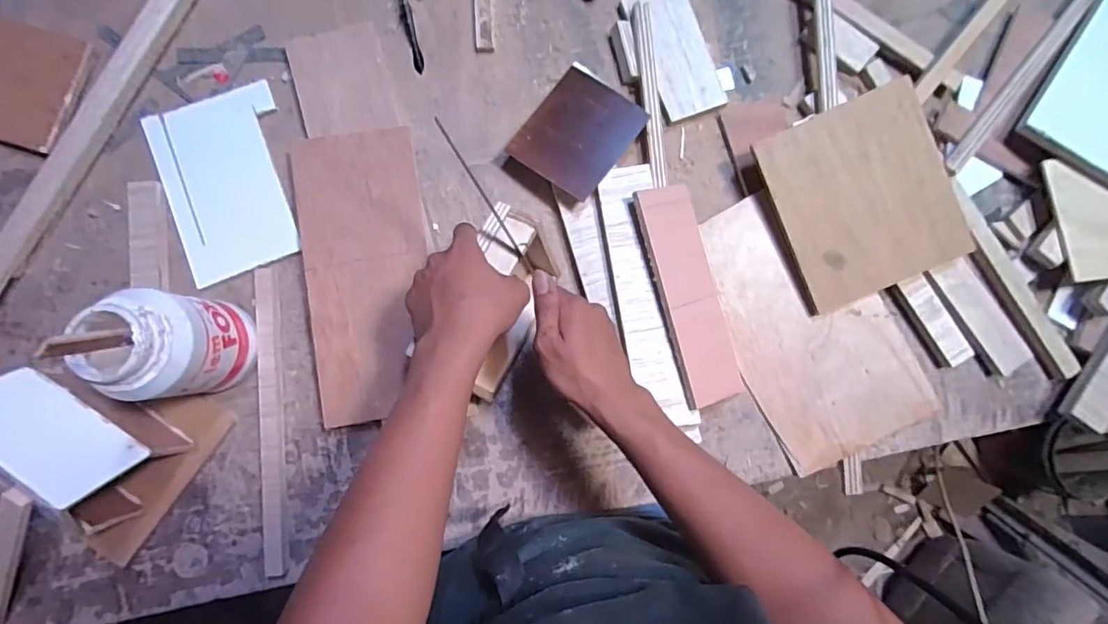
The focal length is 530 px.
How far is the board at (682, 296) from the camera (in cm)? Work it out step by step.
Edges: (658, 188), (717, 402)
Actual size ~ 23.8 cm
Apparent size = sqrt((717 - 658)**2 + (402 - 188)**2) = 222 px
Depth = focal length * actual size / apparent size = 530 * 23.8 / 222 = 56.8 cm
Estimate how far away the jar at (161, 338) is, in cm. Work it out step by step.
Edges: (63, 331), (256, 331)
Actual size ~ 18.2 cm
Apparent size = 256 - 63 = 193 px
Depth = focal length * actual size / apparent size = 530 * 18.2 / 193 = 50.0 cm
